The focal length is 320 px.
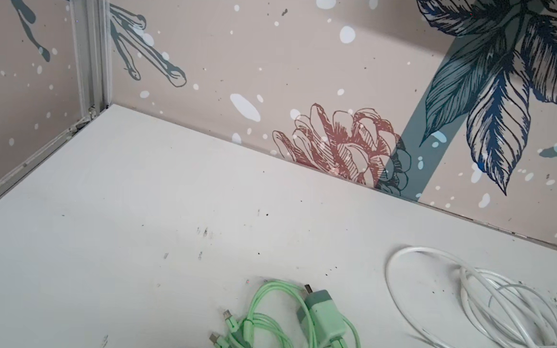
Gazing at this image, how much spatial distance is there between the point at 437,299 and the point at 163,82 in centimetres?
54.3

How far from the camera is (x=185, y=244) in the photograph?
1.245 ft

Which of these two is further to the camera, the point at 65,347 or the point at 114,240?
the point at 114,240

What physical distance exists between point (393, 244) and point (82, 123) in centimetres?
56.7

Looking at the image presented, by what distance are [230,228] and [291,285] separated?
109 mm

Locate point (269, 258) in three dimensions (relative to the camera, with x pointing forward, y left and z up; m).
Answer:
(0.403, 0.013, -0.101)

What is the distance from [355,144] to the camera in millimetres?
614

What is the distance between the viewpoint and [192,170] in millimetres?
490

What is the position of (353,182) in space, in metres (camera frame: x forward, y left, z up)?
(0.649, -0.144, -0.018)

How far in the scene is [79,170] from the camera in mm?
419

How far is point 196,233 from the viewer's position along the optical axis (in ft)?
1.309

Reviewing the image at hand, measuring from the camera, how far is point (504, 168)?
61.5cm

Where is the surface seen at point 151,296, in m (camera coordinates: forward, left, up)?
(0.316, 0.132, -0.119)

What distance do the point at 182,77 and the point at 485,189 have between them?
0.587 metres

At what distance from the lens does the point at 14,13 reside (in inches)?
15.57

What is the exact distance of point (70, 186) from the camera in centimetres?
39.2

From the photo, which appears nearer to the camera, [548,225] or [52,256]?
[52,256]

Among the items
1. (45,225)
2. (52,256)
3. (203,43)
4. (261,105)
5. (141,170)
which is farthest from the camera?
(261,105)

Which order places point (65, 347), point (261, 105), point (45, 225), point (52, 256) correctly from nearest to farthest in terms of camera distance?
point (65, 347) → point (52, 256) → point (45, 225) → point (261, 105)

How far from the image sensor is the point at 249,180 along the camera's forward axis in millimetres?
513

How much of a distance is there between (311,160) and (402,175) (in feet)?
0.569

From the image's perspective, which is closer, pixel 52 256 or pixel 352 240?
pixel 52 256

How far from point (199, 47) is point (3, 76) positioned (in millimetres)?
280
